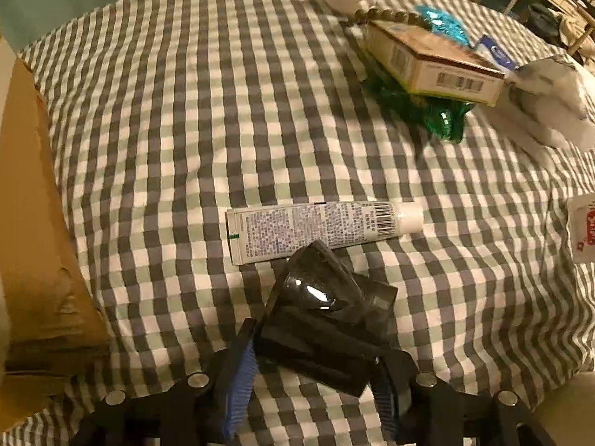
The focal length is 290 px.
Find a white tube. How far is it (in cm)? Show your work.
Position in the image: (321, 229)
Edge pixels: (228, 238), (423, 219)
Size in the image = √((423 − 228)² + (238 − 219)²) = 196 px
Real size ≈ 11.2 cm
Distance from the camera = focal length × real size ÷ size in the image = 290 × 11.2 ÷ 196 = 16.6 cm
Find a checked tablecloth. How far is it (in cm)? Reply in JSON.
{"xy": [182, 122], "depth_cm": 16.4}
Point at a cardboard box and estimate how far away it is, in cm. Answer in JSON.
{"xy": [433, 62], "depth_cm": 12.6}
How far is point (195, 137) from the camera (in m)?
0.163
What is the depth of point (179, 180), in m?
0.156
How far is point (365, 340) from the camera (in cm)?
9.7
